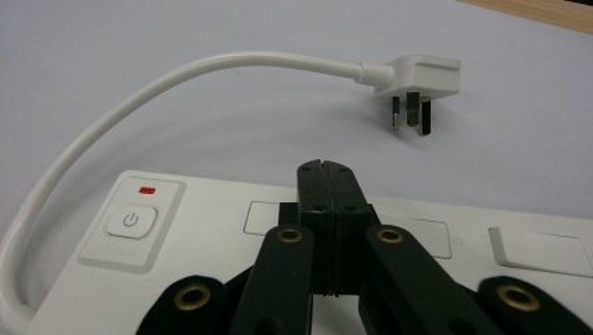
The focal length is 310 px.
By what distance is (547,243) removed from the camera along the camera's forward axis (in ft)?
0.340

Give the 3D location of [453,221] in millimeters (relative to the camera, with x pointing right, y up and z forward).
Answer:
(58, -20, 111)

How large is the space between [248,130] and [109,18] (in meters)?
0.196

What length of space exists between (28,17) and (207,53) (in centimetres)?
19.0

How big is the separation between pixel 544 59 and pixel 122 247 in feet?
0.879

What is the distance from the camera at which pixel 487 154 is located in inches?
6.22

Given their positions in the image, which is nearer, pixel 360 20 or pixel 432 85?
pixel 432 85

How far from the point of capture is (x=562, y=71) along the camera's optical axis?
0.636ft

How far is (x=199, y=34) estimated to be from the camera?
24.2 cm

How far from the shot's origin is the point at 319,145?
0.549ft

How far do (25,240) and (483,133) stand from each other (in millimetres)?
235

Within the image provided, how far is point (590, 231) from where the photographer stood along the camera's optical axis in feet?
0.350

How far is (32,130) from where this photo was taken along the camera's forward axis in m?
0.185

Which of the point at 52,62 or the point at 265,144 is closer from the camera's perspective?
the point at 265,144

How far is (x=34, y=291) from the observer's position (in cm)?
12.7

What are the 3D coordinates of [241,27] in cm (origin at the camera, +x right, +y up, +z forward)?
(-4.4, 11.4, 24.6)

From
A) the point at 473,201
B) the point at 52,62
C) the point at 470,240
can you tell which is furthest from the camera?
the point at 52,62

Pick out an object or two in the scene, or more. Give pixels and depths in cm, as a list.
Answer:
- white power strip (448,244): 10.6 cm
